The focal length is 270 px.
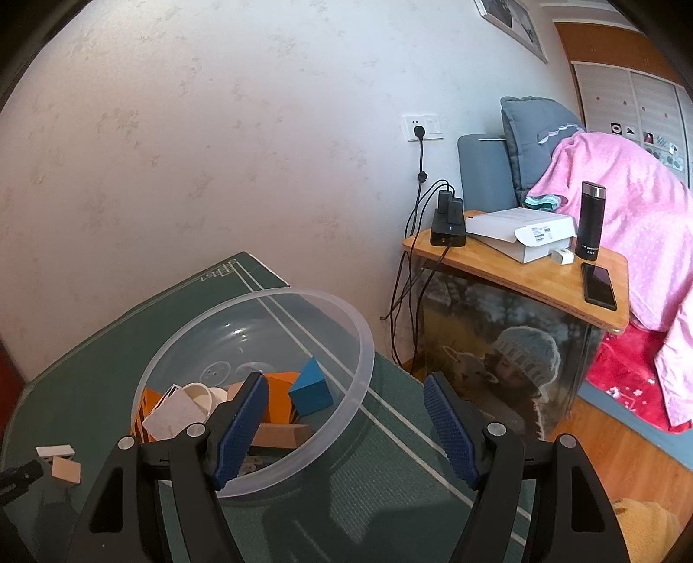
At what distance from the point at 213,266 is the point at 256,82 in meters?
0.437

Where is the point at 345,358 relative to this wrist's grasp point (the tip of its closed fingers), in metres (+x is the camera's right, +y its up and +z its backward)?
(-0.003, -0.010, -0.099)

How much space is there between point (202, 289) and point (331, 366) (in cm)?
33.2

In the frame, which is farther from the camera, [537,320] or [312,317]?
[537,320]

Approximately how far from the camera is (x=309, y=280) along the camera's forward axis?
2.209ft

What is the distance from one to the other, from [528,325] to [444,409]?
22.66 inches

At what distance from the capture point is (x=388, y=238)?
2.476 feet

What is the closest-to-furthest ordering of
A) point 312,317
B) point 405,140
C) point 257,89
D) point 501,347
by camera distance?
point 312,317 < point 257,89 < point 501,347 < point 405,140

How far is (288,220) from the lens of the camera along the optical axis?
1.939 feet

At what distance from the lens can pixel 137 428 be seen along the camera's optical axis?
128 millimetres

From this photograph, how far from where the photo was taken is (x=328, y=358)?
9.19 inches

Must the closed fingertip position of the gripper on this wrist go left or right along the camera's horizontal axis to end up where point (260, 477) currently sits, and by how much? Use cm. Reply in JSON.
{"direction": "left", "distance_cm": 4.8}

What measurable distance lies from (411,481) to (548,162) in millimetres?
1068

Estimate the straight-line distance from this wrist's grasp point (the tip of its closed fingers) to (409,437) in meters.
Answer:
0.070

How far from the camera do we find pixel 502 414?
0.688 m

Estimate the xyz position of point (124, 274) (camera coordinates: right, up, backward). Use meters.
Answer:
(-0.486, 0.065, -0.427)

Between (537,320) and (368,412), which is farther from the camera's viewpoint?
(537,320)

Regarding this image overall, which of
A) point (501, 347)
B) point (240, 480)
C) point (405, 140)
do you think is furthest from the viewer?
point (405, 140)

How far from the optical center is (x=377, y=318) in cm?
84.1

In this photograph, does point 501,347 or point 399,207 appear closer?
point 501,347

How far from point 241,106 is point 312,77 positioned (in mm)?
193

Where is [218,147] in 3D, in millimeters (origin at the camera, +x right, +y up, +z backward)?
(-275, 334, -445)

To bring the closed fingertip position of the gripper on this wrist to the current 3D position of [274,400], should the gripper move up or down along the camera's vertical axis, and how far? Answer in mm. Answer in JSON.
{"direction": "down", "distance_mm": 30}

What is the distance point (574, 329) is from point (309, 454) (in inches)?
22.90

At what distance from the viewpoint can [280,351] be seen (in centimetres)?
25.3

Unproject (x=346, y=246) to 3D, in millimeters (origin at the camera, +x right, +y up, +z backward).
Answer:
(-5, 154, -693)

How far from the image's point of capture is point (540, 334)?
0.497 m
